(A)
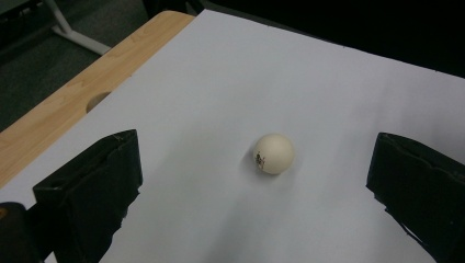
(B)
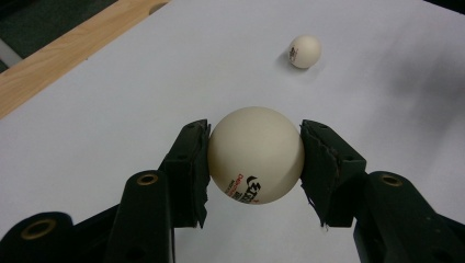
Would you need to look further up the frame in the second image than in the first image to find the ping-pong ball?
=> Yes.
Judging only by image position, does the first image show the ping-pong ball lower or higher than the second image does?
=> Lower.
